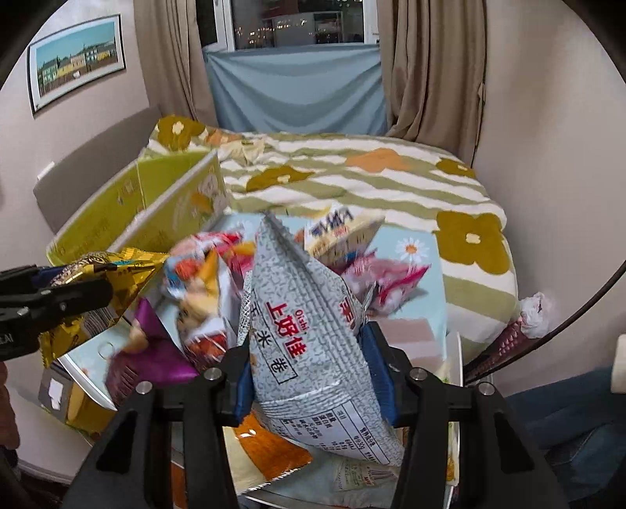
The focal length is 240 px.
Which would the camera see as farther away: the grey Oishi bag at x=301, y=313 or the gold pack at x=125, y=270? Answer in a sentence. Between the gold pack at x=125, y=270 and the grey Oishi bag at x=301, y=313, the one that lies farther from the camera is the gold pack.
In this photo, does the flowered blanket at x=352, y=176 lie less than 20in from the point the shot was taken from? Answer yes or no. No.
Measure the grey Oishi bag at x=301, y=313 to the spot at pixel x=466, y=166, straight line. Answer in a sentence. The segment joining the grey Oishi bag at x=301, y=313 and the spot at pixel x=466, y=166 has a length of 48.8in.
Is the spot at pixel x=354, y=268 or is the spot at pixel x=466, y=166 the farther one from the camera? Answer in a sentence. Between the spot at pixel x=354, y=268 and the spot at pixel x=466, y=166, the greater distance from the camera belongs to the spot at pixel x=466, y=166.
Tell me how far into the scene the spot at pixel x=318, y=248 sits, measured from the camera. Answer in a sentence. The estimated depth of the spot at pixel x=318, y=248 from the camera is 10.2in.
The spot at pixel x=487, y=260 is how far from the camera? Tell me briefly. The spot at pixel x=487, y=260 sits 20.7in from the camera.
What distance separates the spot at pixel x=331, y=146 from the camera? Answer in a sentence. The z-distance from the camera to the spot at pixel x=331, y=146 is 40.0in.
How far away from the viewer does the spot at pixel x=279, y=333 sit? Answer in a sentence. The distance between the lens and the spot at pixel x=279, y=333 is 3.0in.
